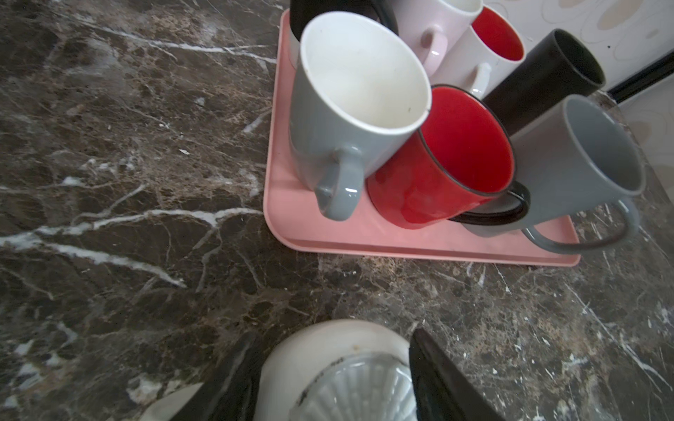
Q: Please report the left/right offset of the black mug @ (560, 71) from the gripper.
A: Right by 247 millimeters
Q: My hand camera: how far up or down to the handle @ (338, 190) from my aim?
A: Up by 44 millimeters
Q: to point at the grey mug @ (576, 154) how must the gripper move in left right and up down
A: Right by 162 millimeters, up by 48 millimeters
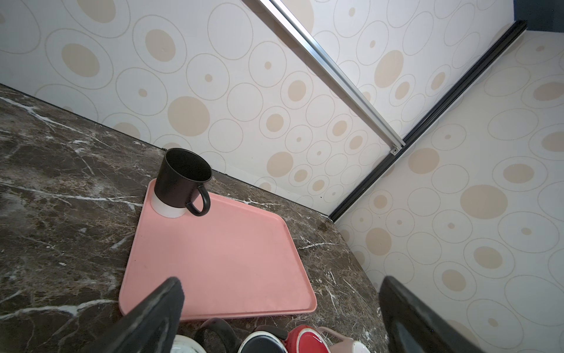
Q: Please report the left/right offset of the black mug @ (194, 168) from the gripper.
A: Left by 173 millimeters
